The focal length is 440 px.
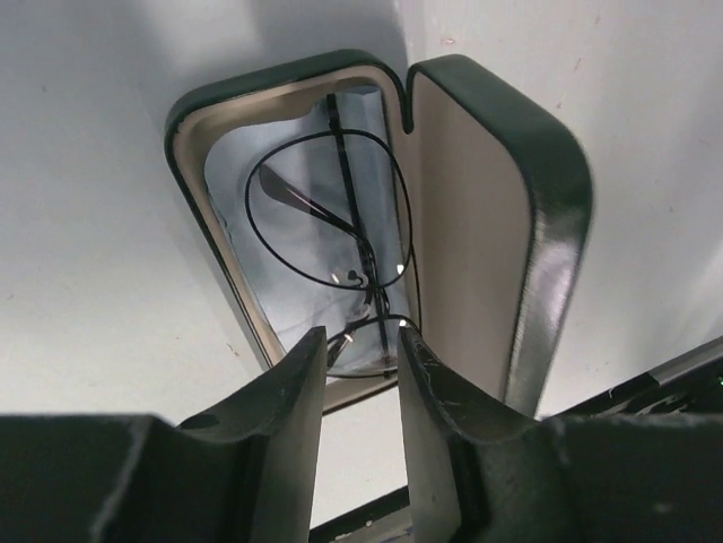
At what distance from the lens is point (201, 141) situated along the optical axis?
122 mm

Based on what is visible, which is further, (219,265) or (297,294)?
(297,294)

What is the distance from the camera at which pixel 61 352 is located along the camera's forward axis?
159 mm

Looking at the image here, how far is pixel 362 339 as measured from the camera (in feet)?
0.688

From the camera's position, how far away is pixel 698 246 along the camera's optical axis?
0.279m

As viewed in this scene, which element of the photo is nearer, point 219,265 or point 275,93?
point 275,93

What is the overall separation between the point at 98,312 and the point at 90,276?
1.6cm

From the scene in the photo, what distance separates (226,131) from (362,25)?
0.160 feet

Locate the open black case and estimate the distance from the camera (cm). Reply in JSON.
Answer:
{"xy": [480, 215], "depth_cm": 10.4}

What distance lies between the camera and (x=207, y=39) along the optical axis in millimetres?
113

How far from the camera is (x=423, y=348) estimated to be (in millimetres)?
119

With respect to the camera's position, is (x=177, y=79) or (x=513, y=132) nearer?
(x=513, y=132)

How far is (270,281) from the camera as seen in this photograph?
0.168 meters

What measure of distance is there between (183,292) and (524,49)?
146 mm

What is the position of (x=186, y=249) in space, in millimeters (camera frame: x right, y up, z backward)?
(-61, 9, -150)

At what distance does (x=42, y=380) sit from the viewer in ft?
0.537

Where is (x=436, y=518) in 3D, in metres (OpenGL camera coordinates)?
(0.011, -0.038, -0.068)

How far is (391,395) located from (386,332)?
0.068 metres
